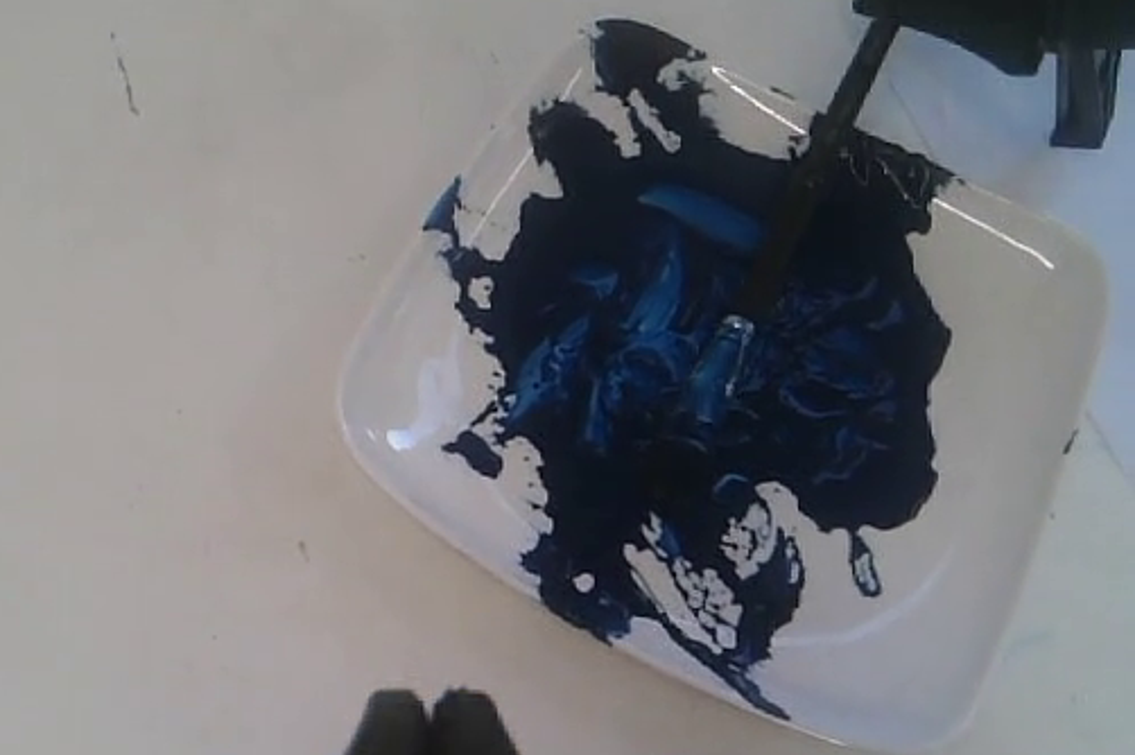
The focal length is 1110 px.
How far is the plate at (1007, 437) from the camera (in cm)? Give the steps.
True size ≈ 24.4 cm
Edge pixels: (423, 234), (1039, 530)
Apparent size = √((1039 - 423)² + (530 - 234)²) = 683 px
Distance = focal length · true size / apparent size = 1110 · 24.4 / 683 = 39.7 cm
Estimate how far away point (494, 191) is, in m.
0.432
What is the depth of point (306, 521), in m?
0.379
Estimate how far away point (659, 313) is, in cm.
41.9
